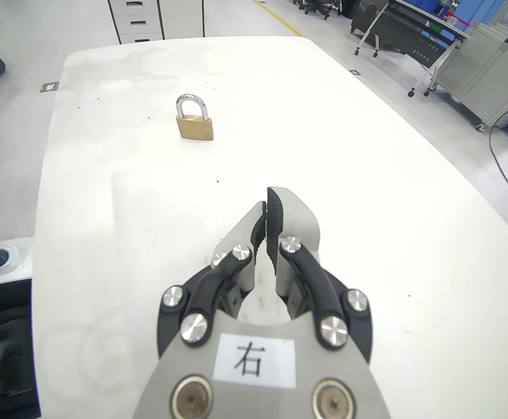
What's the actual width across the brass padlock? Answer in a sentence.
I'd put it at 0.042 m.
